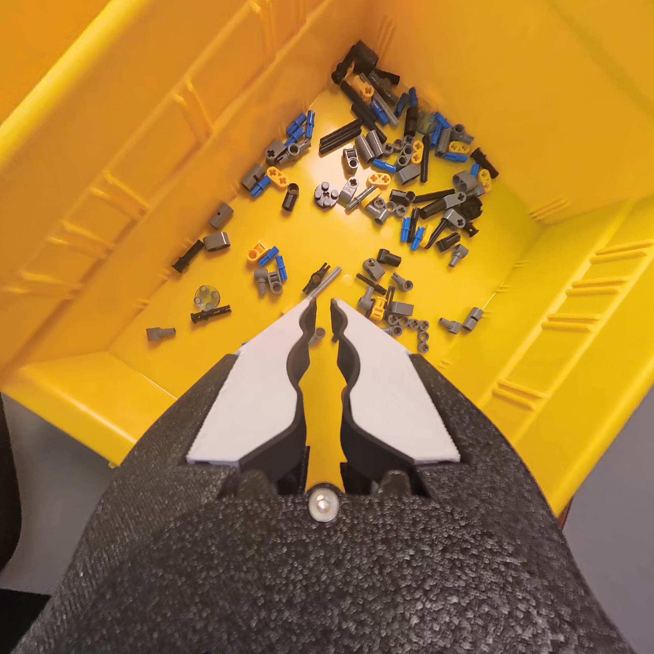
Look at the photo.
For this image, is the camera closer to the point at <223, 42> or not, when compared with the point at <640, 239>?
yes
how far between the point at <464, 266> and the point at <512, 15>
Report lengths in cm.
12.5 centimetres
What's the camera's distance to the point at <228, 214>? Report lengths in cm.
17.3 centimetres
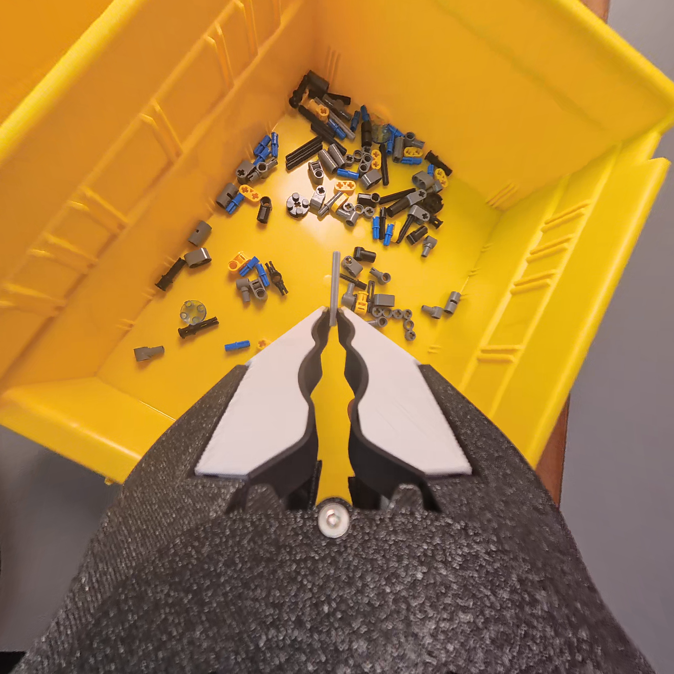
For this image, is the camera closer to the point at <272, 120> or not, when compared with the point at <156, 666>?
no
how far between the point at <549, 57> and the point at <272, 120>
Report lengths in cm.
16.2 centimetres
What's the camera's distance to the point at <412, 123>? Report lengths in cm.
20.7 centimetres
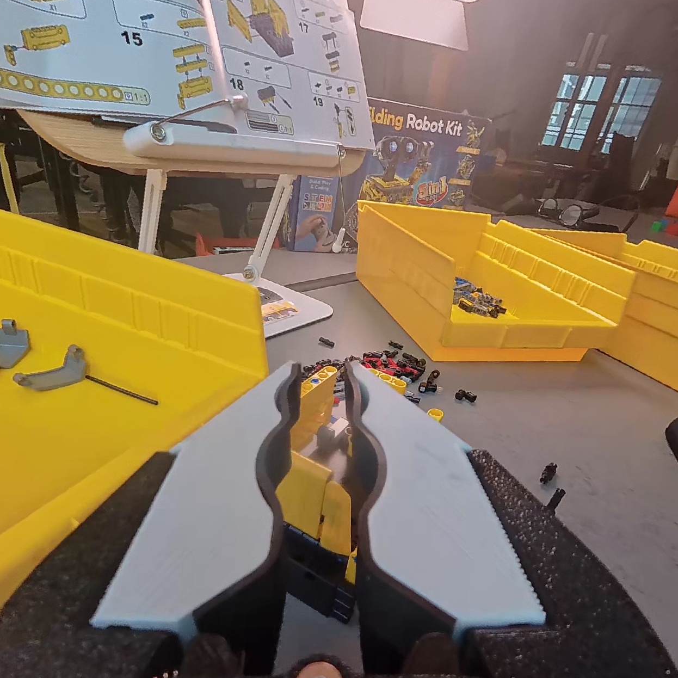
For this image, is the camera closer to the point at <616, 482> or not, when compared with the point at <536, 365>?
yes
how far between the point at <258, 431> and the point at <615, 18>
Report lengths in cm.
399.0 centimetres
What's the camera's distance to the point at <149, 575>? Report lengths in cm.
6.3 centimetres
